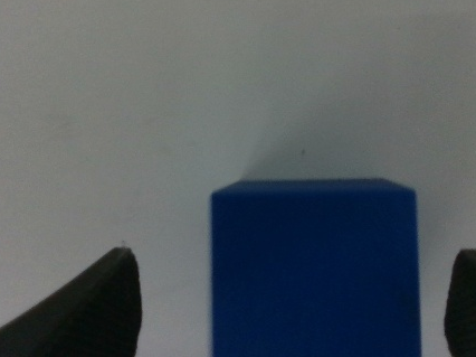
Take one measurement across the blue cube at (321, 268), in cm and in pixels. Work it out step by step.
Real span ≈ 5.0 cm
Edge pixels: (212, 268), (417, 268)
Span in pixels = 417 - 212 = 205 px
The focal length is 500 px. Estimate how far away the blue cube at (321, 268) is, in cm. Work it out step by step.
Distance = focal length * real span / span in pixels = 500 * 5.0 / 205 = 12.2 cm
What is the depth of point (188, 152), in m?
0.171
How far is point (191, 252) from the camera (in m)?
0.172
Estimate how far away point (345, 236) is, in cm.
12.3
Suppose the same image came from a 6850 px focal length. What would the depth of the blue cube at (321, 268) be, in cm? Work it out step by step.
Distance = focal length * real span / span in pixels = 6850 * 5.0 / 205 = 167.1 cm
